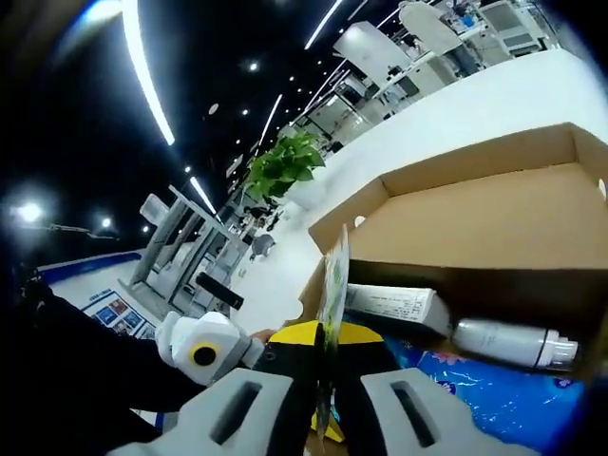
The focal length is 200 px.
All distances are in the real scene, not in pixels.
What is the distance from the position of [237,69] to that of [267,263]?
12.059 ft

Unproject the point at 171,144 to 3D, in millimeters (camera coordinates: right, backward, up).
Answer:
(-2112, -2071, 1246)

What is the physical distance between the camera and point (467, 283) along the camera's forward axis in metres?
0.098

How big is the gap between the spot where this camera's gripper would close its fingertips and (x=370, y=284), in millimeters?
84

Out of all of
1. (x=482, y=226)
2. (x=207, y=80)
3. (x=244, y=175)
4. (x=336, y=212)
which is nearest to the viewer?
(x=482, y=226)

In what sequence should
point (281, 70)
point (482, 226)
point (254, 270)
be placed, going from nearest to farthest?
1. point (482, 226)
2. point (254, 270)
3. point (281, 70)

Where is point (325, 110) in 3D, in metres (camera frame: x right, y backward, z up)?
(0.178, -5.368, 3.752)

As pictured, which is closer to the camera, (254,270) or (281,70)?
(254,270)

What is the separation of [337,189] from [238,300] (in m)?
0.614

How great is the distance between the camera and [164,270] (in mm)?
2025

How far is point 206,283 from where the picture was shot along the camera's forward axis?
728 millimetres

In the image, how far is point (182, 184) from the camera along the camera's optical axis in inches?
138.44

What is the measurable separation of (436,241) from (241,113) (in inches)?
197.70

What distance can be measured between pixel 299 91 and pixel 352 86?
1622mm

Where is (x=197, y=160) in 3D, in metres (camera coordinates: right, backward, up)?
(-2.640, -3.529, 1.556)

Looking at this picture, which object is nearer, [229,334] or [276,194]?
[229,334]

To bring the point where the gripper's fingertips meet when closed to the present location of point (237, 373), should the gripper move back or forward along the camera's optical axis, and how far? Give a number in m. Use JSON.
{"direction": "back", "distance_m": 0.074}

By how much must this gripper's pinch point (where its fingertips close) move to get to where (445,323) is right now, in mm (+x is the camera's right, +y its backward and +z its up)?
(94, -4, -22)

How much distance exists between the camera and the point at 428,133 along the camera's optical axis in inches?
16.31

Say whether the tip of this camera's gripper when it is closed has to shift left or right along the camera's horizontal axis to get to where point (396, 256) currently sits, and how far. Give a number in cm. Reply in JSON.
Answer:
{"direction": "right", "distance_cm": 5.0}

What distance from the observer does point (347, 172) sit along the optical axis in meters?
0.766

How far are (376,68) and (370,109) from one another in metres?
1.287

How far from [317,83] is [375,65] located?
1886 mm

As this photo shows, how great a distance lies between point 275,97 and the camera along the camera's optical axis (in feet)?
14.548

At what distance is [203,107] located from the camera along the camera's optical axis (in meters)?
2.581

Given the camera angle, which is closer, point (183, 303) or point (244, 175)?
point (183, 303)

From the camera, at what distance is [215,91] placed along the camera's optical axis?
8.200 ft
